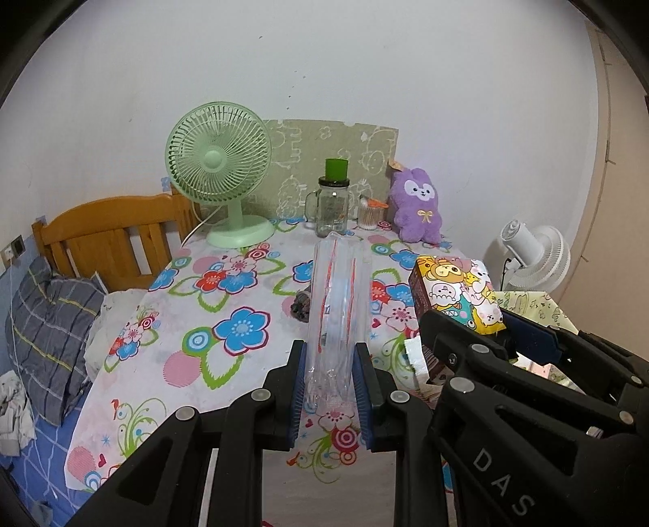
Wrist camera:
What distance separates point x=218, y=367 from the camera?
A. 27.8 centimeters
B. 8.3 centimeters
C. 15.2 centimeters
A. 27.8 centimeters
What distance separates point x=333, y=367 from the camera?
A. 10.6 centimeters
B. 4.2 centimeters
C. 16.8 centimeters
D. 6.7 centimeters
A. 10.6 centimeters
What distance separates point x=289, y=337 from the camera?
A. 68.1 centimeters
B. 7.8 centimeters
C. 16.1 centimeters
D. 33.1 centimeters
D. 33.1 centimeters
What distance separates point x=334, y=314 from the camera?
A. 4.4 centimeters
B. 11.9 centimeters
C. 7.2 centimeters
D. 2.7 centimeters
B. 11.9 centimeters
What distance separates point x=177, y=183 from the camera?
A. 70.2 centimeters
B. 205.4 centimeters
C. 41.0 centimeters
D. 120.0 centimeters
C. 41.0 centimeters
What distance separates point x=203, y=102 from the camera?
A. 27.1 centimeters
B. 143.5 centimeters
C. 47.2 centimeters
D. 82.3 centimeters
C. 47.2 centimeters
